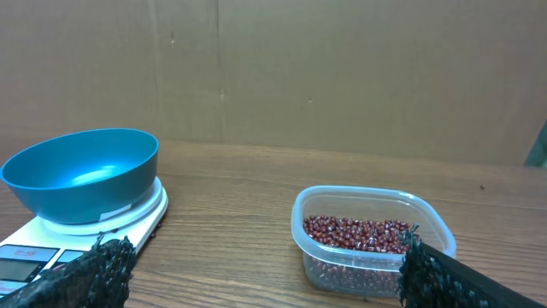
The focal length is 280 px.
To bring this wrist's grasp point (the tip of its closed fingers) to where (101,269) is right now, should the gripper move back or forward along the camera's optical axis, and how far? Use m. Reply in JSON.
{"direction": "back", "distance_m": 0.018}

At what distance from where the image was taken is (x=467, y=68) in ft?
1.72

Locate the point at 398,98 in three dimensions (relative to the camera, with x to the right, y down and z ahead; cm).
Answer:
(25.9, -10.9, 56.3)

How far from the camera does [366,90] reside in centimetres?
56.4

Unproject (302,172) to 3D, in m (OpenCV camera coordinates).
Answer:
(0.059, 0.038, 0.530)

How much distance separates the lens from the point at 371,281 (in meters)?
0.27

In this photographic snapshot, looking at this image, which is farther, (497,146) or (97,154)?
(497,146)

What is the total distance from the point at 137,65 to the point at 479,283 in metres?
0.67

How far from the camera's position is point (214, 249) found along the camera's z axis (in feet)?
1.13

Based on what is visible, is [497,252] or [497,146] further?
[497,146]

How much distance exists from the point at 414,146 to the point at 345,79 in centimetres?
21.3

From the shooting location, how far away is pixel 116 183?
30.5cm

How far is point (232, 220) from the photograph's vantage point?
1.300ft

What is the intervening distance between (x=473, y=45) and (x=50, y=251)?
717 mm

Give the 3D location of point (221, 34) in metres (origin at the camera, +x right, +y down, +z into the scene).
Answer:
(-0.098, -0.235, 0.553)

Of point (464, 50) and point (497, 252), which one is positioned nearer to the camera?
point (497, 252)

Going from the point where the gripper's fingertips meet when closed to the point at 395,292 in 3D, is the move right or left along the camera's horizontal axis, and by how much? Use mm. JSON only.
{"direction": "right", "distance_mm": 124}

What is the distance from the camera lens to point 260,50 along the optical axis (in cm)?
55.6

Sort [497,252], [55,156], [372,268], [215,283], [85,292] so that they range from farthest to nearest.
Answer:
1. [55,156]
2. [497,252]
3. [215,283]
4. [372,268]
5. [85,292]

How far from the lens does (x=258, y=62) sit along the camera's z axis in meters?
0.57

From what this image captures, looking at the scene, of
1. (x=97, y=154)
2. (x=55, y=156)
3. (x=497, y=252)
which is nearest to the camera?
(x=497, y=252)

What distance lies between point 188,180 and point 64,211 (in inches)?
8.35

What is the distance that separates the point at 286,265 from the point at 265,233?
0.06 m

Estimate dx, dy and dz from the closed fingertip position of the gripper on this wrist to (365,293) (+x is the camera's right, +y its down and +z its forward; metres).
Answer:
(0.096, 0.108, 0.186)

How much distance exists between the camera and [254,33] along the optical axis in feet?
1.79

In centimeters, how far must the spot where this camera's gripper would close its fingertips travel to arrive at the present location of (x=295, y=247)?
27.1

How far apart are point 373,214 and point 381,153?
0.30 m
